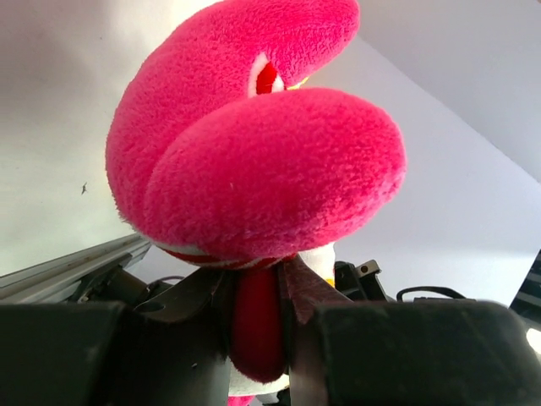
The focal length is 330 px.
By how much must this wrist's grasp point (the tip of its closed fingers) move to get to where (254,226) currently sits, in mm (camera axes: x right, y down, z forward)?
(2, -12, -73)

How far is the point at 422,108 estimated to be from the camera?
0.826 metres

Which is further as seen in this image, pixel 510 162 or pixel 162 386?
pixel 510 162

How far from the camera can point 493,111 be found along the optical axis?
0.801 m

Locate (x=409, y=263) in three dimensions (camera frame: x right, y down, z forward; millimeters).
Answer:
(337, 137, 811)

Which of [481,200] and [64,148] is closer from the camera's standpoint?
[64,148]

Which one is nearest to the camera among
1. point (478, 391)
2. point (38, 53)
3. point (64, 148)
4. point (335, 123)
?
point (478, 391)

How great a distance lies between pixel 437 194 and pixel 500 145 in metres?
0.235

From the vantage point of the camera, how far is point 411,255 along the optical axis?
812 mm

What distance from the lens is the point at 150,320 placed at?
1.60 inches

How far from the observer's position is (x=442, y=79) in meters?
0.815

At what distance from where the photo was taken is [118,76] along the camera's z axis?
0.637 feet

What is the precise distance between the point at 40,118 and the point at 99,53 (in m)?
0.043

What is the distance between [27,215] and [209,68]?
17.1 cm

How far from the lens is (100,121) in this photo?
20.7 centimetres

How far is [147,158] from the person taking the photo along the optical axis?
0.087m

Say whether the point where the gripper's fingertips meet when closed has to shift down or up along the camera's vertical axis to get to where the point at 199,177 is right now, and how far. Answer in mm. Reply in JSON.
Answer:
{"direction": "up", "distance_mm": 23}

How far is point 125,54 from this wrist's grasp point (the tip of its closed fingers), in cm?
13.5

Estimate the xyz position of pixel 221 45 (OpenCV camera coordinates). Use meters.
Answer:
(-0.015, -0.047, 0.095)

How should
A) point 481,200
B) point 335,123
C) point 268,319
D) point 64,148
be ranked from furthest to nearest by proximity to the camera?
1. point 481,200
2. point 64,148
3. point 268,319
4. point 335,123

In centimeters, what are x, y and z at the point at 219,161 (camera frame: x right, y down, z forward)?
(-1.2, -1.1, 7.7)

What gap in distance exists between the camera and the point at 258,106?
0.081 m

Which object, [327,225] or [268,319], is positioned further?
[268,319]

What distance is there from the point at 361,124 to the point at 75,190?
0.229 meters

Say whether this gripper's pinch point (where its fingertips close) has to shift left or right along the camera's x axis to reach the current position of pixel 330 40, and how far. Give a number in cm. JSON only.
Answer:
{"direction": "right", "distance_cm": 2.5}

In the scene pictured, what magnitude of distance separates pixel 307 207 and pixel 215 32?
6.1 centimetres

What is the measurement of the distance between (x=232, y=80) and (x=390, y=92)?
2.737 ft
